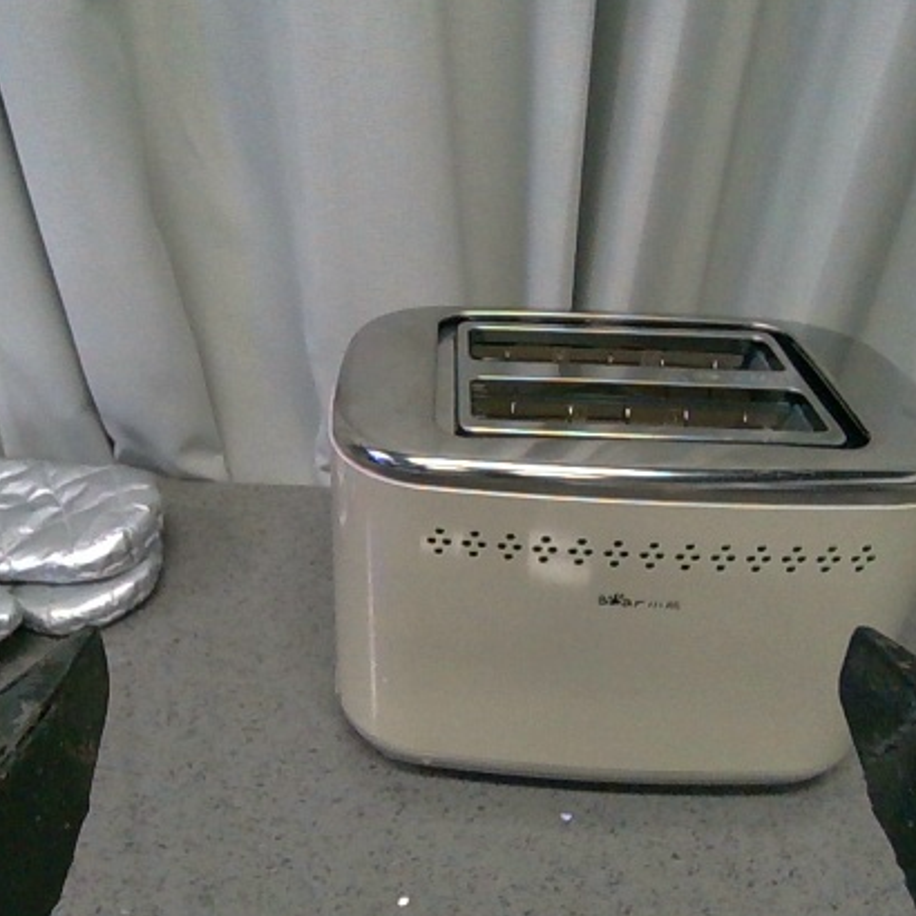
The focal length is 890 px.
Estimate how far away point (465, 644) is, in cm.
36.9
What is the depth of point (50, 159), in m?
0.503
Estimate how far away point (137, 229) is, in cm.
54.1
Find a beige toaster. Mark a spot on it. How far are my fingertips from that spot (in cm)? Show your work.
Where the fingertips would meet: pixel (455, 650), depth ≈ 10.0 cm
Beige toaster: pixel (619, 530), depth ≈ 33.0 cm
Ahead = object depth - fingertip depth = 33.0 - 10.0 = 23.0 cm
Right of the fingertips ≈ 7.9 cm
Down from the fingertips ≈ 0.7 cm
Total distance = sqrt(ahead^2 + right^2 + down^2) = sqrt(23.0^2 + 7.9^2 + 0.7^2) = 24.3 cm
